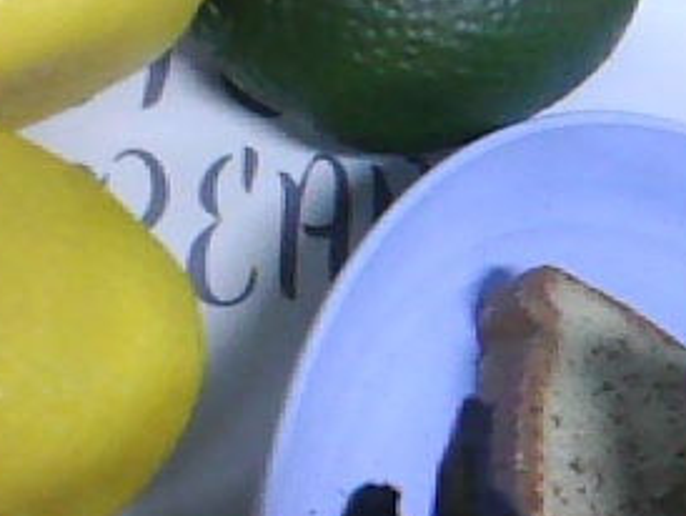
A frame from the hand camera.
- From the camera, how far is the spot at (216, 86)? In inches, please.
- About 9.3 in from the camera.
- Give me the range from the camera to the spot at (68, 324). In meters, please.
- Maybe 0.143 m.
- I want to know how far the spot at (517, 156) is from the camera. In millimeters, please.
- The depth is 238 mm.
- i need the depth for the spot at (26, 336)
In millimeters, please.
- The depth is 138 mm.
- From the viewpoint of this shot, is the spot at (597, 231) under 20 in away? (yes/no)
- yes
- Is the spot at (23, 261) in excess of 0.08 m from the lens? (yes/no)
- yes
